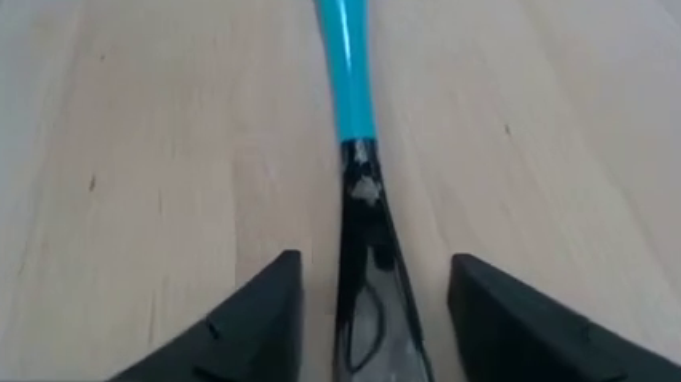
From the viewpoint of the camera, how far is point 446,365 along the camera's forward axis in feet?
0.314

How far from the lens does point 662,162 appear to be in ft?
0.390

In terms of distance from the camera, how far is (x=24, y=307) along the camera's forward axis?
0.316 feet

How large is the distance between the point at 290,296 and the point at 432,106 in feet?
0.216

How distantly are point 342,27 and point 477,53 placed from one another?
3.7 centimetres

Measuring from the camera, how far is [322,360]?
0.311 feet

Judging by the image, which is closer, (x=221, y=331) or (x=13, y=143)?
(x=221, y=331)

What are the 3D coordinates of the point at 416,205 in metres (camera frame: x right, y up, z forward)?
(0.016, -0.003, 0.110)

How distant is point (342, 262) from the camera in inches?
3.89

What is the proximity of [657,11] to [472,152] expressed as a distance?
0.246 ft

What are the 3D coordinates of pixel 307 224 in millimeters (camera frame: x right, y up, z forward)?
(-7, -7, 108)

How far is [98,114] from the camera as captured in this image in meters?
0.119

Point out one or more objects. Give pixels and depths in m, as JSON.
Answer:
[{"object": "teal handle", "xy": [341, 35], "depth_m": 0.129}]

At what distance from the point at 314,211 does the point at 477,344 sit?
0.136 feet

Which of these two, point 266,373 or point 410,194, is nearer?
point 266,373

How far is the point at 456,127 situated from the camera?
0.126 meters

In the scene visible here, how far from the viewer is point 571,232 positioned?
0.110 metres

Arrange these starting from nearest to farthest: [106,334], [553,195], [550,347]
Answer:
[550,347] < [106,334] < [553,195]
